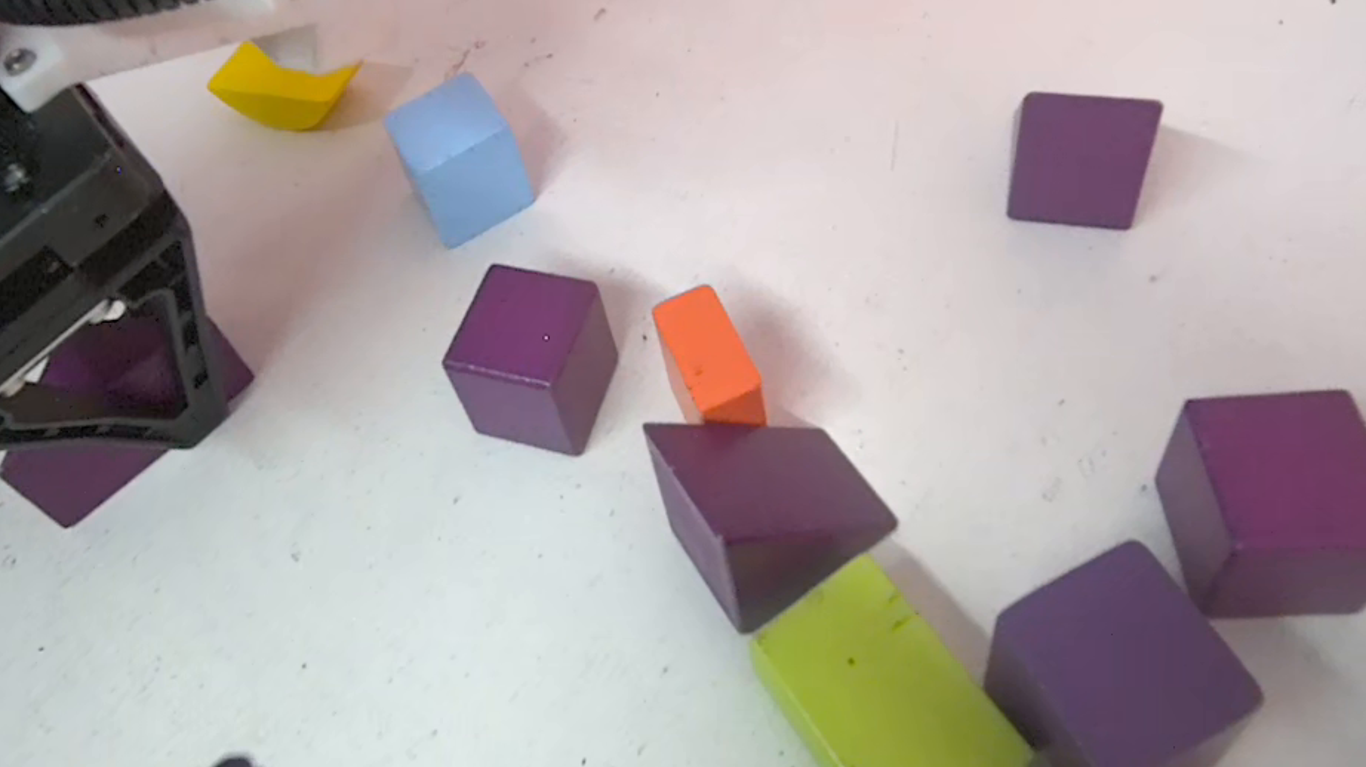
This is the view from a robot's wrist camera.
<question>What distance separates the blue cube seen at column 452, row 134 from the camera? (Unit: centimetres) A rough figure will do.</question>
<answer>29 centimetres</answer>
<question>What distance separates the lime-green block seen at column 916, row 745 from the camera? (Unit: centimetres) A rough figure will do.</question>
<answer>18 centimetres</answer>
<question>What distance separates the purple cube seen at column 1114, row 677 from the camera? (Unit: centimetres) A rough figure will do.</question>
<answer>17 centimetres</answer>
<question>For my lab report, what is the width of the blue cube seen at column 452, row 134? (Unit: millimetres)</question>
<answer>31 millimetres</answer>
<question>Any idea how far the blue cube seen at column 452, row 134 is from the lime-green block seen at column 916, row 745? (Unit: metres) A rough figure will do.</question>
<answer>0.19 metres</answer>
